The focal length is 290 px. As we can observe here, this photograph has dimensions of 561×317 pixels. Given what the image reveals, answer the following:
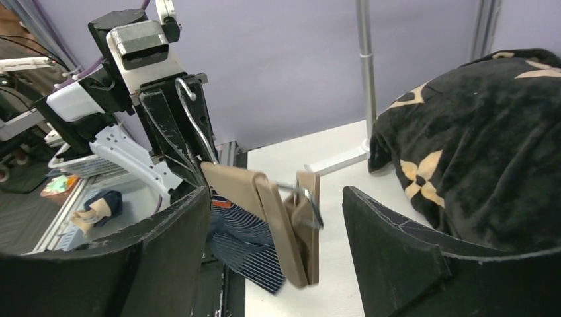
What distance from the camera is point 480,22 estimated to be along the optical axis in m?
0.71

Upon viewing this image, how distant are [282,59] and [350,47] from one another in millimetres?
181

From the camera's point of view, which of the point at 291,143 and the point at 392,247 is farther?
the point at 291,143

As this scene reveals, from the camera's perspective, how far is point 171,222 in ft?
0.31

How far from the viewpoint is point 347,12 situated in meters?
0.69

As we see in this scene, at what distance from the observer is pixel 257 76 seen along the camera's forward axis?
776 millimetres

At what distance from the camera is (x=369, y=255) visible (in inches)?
4.16

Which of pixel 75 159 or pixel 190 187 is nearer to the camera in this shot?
pixel 190 187

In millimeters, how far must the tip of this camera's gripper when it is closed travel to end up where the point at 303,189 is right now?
20

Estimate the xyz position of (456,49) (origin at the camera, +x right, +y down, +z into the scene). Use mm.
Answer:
(480, -299, 766)

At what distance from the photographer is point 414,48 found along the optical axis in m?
0.76

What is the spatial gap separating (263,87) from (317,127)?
0.710 ft

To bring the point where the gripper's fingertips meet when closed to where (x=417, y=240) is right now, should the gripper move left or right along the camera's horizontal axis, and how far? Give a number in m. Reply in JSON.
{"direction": "right", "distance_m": 0.039}

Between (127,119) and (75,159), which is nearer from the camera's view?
(127,119)

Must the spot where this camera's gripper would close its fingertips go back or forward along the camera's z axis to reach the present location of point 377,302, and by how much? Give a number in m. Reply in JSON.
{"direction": "back", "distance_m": 0.052}

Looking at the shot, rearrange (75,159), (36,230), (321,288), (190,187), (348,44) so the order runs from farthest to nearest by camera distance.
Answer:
1. (36,230)
2. (75,159)
3. (348,44)
4. (190,187)
5. (321,288)

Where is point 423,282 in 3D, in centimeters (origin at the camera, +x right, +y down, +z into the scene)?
(3.4, 2.9, 6.6)

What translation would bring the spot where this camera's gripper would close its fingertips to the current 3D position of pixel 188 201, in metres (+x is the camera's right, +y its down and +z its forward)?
(-0.036, 0.000, -0.033)

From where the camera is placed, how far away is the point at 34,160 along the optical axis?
315.3cm

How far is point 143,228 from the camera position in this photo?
3.51 inches

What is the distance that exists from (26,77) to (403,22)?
92.8 cm

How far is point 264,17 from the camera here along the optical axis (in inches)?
26.71

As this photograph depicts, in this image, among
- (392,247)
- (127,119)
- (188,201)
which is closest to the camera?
(392,247)

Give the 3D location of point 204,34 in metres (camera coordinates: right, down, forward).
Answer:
(-0.181, -0.305, 0.694)

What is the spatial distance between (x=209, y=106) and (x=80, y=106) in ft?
1.22

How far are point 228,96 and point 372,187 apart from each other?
18.11 inches

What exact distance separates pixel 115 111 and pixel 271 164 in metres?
0.44
